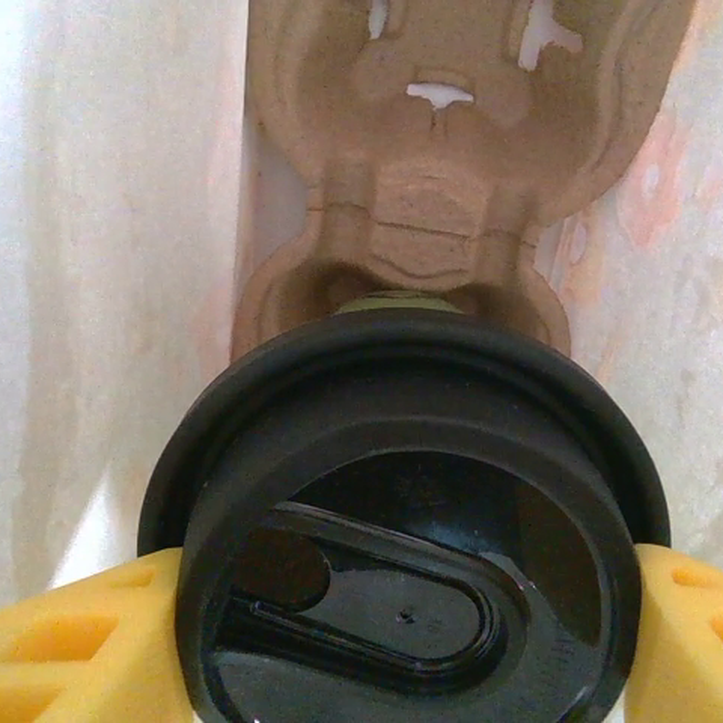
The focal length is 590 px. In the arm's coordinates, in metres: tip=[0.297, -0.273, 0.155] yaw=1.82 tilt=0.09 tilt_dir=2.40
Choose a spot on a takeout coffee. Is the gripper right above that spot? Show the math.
Takeout coffee: pixel (405, 527)
Where the gripper would land: (408, 582)
Gap right in the image ≈ 0.000 m
Gap up in the image ≈ 0.016 m
Image right, in the arm's axes = (cos(yaw), sin(yaw)) = (cos(1.82), sin(1.82)) = (-0.247, 0.969)
Image up, in the arm's axes = (-sin(yaw), cos(yaw)) = (-0.969, -0.247)
Move = gap right · image right + gap up · image up = 0.000 · (-0.247, 0.969) + 0.016 · (-0.969, -0.247) = (-0.016, -0.004) m
Goal = tip + move = (0.297, -0.273) + (-0.016, -0.004) = (0.281, -0.277) m
Length of the move = √((-0.016)² + (-0.004)²) = 0.016 m
Lined up (within 0.02 m)? 0.016 < 0.02, so yes
